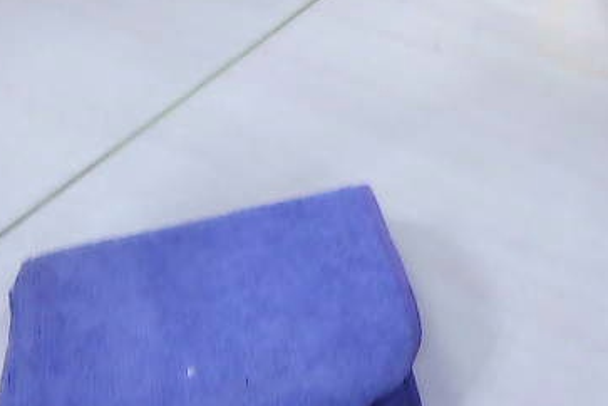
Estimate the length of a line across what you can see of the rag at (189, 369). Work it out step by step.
Physical size ≈ 15.5 cm
Edge pixels: (4, 369), (412, 369)
Size in the image = 412 − 4 = 408 px
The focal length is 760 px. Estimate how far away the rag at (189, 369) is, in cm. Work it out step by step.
Distance = focal length × physical size / size in the image = 760 × 15.5 / 408 = 28.9 cm
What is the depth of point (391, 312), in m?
0.307
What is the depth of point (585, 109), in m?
0.471
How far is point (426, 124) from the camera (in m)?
0.453
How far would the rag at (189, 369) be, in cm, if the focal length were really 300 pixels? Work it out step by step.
Distance = focal length × physical size / size in the image = 300 × 15.5 / 408 = 11.4 cm
